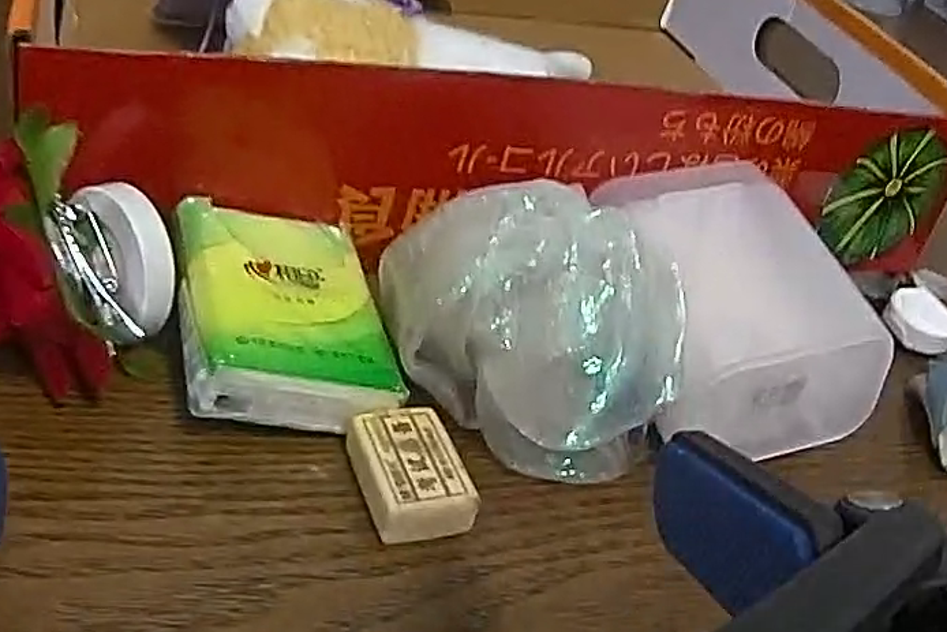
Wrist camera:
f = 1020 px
- The frosted plastic tub at pixel x=762, y=316 lands on which side, right or left, if the image is flipped top-to-bottom?
- right
- To blur out the green tissue pack at pixel x=284, y=322 for privacy, which half of the image can stay sharp, right or left?
- right
